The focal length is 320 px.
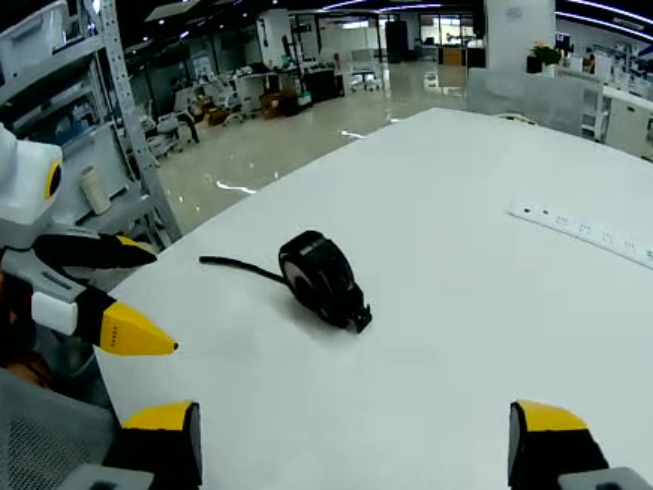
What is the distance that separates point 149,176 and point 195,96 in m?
4.820

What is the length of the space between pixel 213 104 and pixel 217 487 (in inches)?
227.09

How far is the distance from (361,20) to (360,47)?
0.723 metres

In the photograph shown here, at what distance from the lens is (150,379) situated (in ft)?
0.995

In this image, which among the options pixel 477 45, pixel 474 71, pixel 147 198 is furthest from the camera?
pixel 477 45

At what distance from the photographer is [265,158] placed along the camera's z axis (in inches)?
126.95

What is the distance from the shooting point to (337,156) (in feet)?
2.394

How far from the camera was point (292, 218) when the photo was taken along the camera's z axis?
20.78 inches

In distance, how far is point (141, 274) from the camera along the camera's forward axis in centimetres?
47.9

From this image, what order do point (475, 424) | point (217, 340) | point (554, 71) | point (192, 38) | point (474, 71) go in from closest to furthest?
point (475, 424), point (217, 340), point (474, 71), point (554, 71), point (192, 38)

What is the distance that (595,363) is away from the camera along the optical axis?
214 mm

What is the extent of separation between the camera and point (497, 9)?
3.772 metres

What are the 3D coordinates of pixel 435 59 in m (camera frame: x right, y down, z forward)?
(2.131, -3.887, 5.463)

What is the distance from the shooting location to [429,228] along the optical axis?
441 millimetres

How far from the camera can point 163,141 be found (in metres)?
4.064

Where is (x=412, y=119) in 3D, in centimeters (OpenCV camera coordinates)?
(26.5, -40.3, 92.3)

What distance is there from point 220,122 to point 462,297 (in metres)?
5.487

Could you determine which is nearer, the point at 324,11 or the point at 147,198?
the point at 147,198

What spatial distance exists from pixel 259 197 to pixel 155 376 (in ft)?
1.318

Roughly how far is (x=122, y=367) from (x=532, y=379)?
1.521 feet

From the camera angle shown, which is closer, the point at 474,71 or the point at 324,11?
the point at 474,71

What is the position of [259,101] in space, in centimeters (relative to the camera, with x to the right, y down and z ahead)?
(-114.9, -238.2, 481.3)

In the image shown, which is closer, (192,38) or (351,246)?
(351,246)
